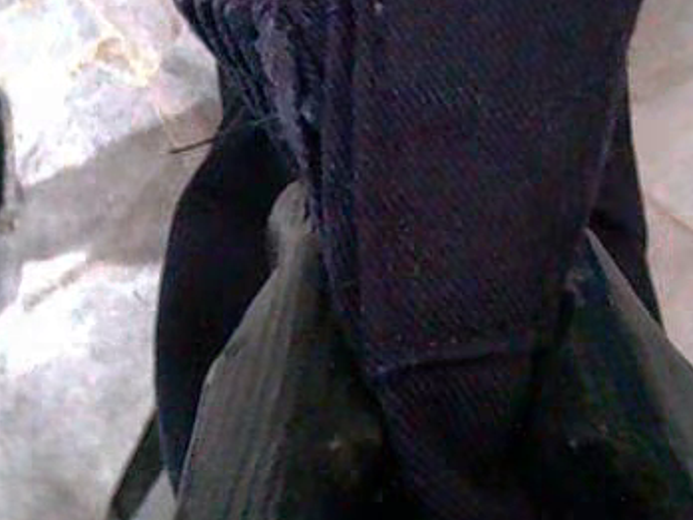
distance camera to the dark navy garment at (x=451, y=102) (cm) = 5.9
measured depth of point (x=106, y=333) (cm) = 65.0
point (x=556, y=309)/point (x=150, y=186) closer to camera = point (x=556, y=309)
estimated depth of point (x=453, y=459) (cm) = 6.4
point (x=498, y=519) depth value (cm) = 6.4
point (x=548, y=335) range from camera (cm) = 6.5
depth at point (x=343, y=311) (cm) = 6.5
